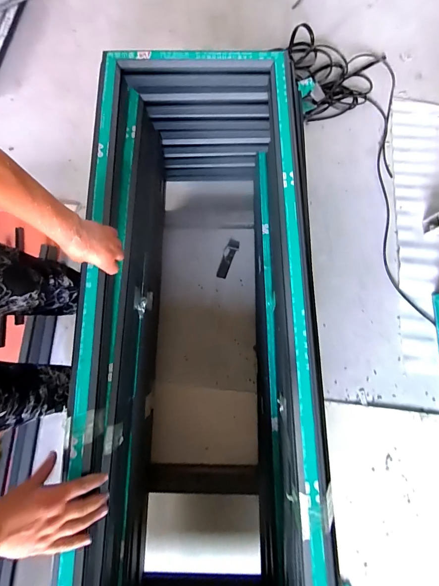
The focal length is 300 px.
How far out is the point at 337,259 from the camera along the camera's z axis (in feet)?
3.923

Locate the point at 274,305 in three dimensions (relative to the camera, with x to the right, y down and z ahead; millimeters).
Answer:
(164, 30, 887)

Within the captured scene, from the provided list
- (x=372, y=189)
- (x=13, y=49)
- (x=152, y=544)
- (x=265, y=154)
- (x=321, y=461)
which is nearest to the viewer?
(x=321, y=461)

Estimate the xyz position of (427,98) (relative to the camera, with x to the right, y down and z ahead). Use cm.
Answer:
(92.9, -86.7, 121.5)

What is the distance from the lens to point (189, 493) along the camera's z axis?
111.5cm

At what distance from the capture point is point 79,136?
1512 millimetres

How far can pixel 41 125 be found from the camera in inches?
57.37

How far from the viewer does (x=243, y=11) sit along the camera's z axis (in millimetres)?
1331

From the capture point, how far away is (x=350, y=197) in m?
1.183

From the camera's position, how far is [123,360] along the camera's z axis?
2.328 feet

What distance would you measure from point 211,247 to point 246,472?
31.59 inches

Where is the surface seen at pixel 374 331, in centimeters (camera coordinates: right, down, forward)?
(58.7, 13.5, 114.0)

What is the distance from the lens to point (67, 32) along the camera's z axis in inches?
54.39

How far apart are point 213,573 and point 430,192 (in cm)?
154.7

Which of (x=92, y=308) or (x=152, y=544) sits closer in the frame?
(x=92, y=308)

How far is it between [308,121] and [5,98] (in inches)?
56.65

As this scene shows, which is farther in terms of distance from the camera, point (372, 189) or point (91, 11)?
point (91, 11)

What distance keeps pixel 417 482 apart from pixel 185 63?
4.689 ft

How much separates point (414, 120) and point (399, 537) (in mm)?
1578

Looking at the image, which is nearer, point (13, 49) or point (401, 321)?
point (401, 321)

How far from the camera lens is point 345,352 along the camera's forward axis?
114.2 cm

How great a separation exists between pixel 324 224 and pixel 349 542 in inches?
43.49

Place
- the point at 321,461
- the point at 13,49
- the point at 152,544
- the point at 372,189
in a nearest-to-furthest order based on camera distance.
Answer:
the point at 321,461
the point at 152,544
the point at 372,189
the point at 13,49
